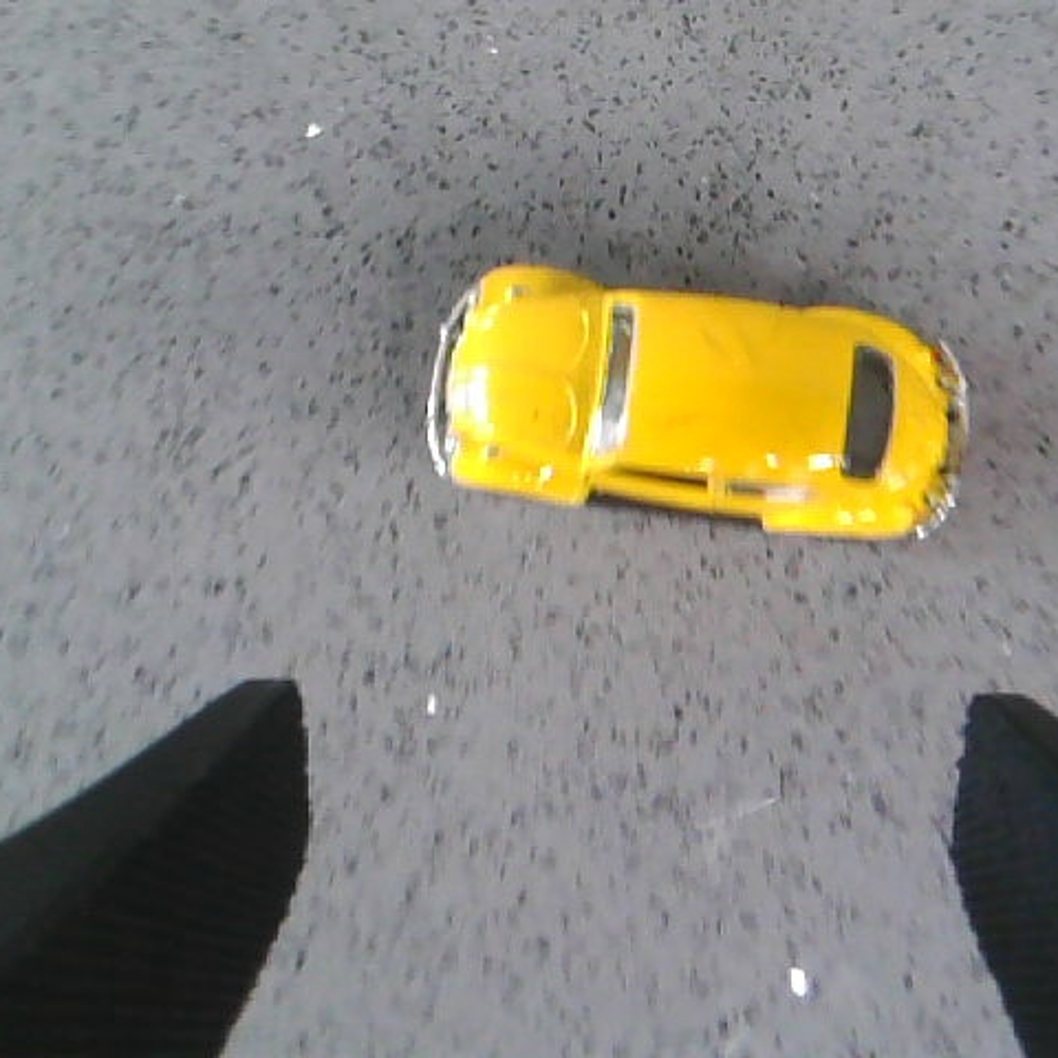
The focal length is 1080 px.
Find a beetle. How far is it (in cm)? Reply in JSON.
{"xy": [699, 411], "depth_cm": 20.7}
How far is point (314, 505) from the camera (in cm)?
24.3
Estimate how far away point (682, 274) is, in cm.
24.7
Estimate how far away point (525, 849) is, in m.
0.23
